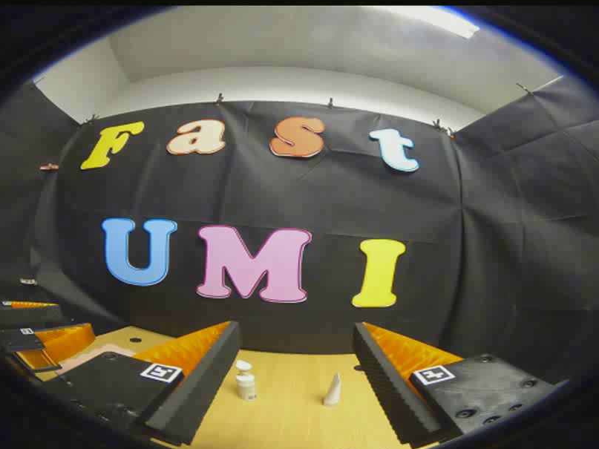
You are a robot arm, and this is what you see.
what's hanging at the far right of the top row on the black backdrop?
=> It's a light blue letter t.
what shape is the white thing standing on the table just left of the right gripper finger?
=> It's roughly cone-shaped, narrowing to a point at the top.
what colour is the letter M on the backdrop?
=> Pinkish purple
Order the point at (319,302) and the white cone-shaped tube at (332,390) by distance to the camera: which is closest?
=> the white cone-shaped tube at (332,390)
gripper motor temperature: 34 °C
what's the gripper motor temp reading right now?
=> The gripper motor is reading 34 °C.
